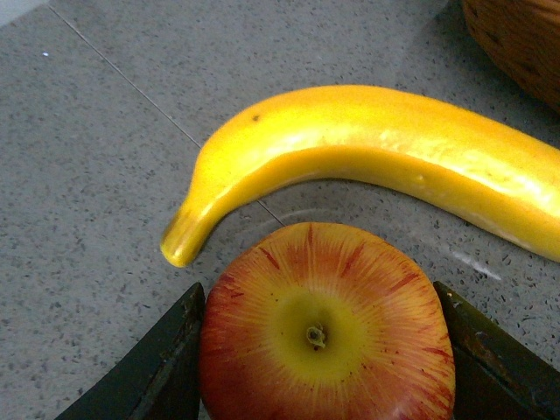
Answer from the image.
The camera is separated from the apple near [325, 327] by 3.0 inches.
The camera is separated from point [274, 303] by 3.1 inches.
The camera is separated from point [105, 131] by 7.8 inches.
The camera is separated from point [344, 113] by 5.6 inches.
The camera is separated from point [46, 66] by 8.9 inches.
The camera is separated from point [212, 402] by 2.9 inches.
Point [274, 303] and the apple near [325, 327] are 0.5 inches apart.
